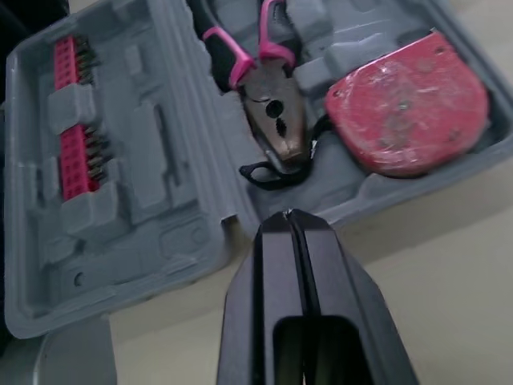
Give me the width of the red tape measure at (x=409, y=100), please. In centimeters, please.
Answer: approx. 5.4 cm
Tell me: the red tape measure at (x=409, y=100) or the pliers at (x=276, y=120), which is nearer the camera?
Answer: the red tape measure
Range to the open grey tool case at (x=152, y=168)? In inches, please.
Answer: approx. 6.4 in
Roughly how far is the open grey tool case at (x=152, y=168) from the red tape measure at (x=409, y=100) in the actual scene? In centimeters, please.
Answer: approx. 12.4 cm
